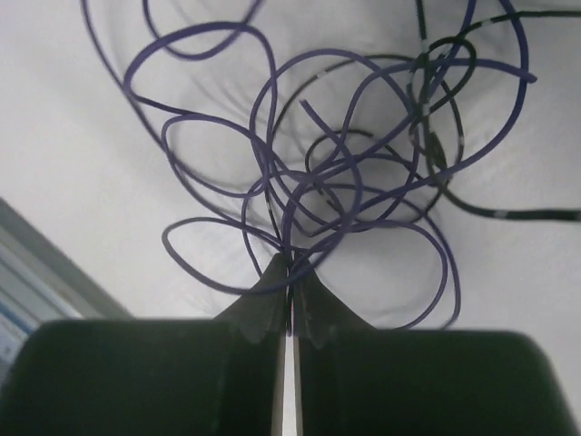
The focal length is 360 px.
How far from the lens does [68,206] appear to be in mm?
188

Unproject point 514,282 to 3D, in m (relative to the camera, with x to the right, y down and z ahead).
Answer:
(0.086, 0.023, 0.135)

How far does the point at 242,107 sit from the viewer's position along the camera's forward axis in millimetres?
134

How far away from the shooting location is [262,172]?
144 mm

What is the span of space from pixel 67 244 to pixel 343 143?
172mm

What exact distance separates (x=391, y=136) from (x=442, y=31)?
0.113ft

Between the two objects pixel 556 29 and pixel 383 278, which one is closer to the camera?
pixel 556 29

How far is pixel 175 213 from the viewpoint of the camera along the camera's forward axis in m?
0.168

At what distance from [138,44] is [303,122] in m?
0.071

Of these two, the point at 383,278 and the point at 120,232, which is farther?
the point at 120,232

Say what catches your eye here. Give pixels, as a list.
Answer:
- cables (292, 239)

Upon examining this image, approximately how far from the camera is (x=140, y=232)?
0.181m

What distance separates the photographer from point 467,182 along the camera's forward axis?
123 mm

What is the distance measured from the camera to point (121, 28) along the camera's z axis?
0.133 metres

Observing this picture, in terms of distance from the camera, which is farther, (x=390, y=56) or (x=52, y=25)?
(x=52, y=25)

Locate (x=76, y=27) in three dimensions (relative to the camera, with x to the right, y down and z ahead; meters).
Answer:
(-0.085, -0.077, 0.138)

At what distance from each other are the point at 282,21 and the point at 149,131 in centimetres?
7.3

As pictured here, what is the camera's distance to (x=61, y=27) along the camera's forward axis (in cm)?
14.0
